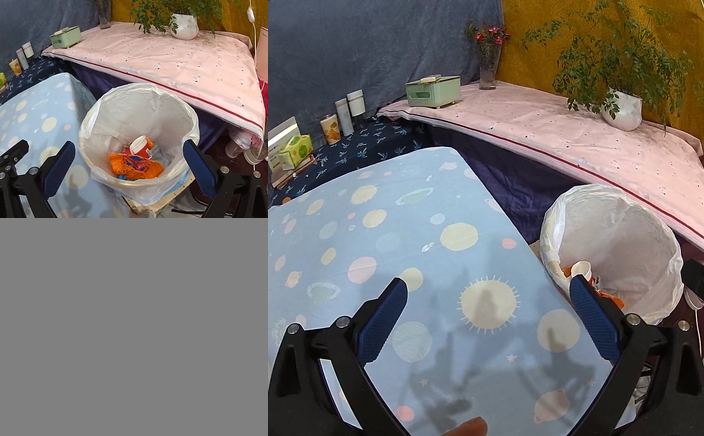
[request] Depth estimate for the flower vase at (104,14), please. No need to be exact.
[reply] 94 centimeters from the camera.
[request] What's the camera depth reading for the orange wrapper at (135,166)? No need to be exact.
[reply] 35 centimeters, roughly.
[request] Let me know whether the pink cloth at (172,63) is farther from the camera than 90 centimeters.
[reply] nope
[request] Tell me which of the potted plant at (185,25) and the dark blue shelf at (42,68) sits nearer to the lens.
[reply] Closer: the potted plant
[request] I'd like to know the distance between the dark blue shelf at (42,68) and the flower vase at (104,14). No need to be exact.
[reply] Around 70 centimeters, point to point.
[request] Find the distance between the round bin at (191,120) and the camera. No need to be exact.
[reply] That's 25 centimeters.
